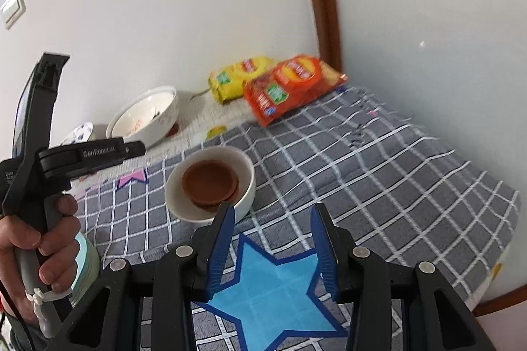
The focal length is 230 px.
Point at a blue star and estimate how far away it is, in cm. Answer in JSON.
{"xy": [271, 301], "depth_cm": 21.0}
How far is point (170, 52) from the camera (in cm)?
50.0
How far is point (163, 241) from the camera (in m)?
0.285
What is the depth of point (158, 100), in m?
0.520
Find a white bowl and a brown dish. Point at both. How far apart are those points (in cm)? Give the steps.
White bowl: pixel (180, 206), depth ≈ 26.8 cm
Brown dish: pixel (209, 181), depth ≈ 29.7 cm
Offset across the image ≈ 4.4 cm
Depth offset = 29.7 - 26.8 = 2.9 cm
Total distance = √(offset across the image² + depth offset²) = √(4.4² + 2.9²) = 5.3 cm
